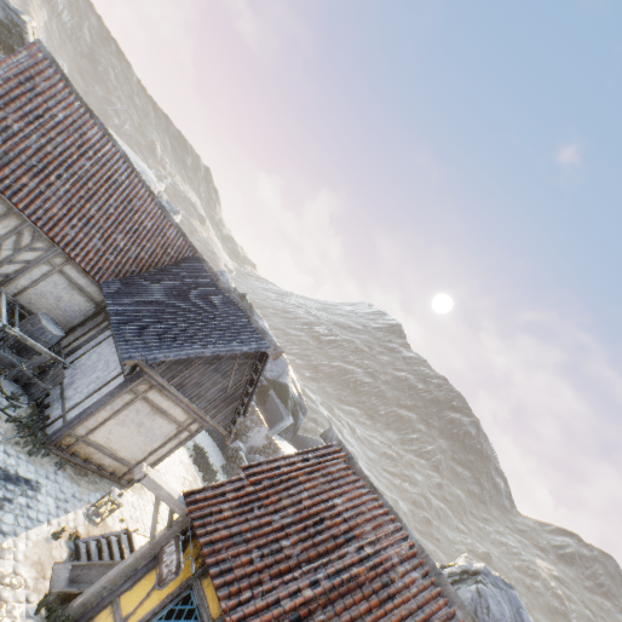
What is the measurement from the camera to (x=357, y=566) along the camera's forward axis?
6592 millimetres

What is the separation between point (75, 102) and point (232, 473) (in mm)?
17837

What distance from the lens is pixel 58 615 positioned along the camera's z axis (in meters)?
6.72

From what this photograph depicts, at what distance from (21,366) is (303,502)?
821 centimetres

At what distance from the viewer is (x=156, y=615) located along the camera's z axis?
6.30 m

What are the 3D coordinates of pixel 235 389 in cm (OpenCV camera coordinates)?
(-232, 248, 1203)

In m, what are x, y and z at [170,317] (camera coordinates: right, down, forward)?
(-4.11, 0.25, 11.58)

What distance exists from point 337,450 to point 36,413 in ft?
25.4

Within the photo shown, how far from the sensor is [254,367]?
1195 centimetres

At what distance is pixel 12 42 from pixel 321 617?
35406mm

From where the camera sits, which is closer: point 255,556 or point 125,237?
point 255,556

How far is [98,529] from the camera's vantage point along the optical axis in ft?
30.5

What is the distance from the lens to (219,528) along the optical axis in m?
6.71

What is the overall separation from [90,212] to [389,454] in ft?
241

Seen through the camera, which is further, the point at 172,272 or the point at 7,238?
the point at 172,272

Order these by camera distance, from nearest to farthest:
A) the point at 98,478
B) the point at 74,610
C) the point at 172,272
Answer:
the point at 74,610, the point at 98,478, the point at 172,272

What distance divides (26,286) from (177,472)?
8688mm

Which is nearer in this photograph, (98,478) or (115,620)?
(115,620)

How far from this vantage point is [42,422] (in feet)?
33.8

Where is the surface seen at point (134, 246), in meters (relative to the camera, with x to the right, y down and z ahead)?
(-6.06, -2.17, 13.86)

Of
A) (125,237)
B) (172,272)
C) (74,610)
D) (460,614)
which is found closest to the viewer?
(460,614)

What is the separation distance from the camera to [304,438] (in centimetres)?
3306

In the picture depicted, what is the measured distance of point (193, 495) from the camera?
7.19 metres
